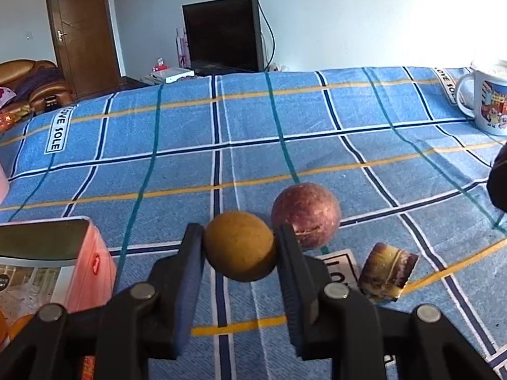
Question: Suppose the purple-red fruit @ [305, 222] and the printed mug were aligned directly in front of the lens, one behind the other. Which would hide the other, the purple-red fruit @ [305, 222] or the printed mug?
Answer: the purple-red fruit

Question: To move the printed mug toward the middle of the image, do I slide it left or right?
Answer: left

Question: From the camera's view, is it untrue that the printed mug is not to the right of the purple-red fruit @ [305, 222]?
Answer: yes

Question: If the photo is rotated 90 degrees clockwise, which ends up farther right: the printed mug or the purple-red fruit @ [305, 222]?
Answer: the printed mug

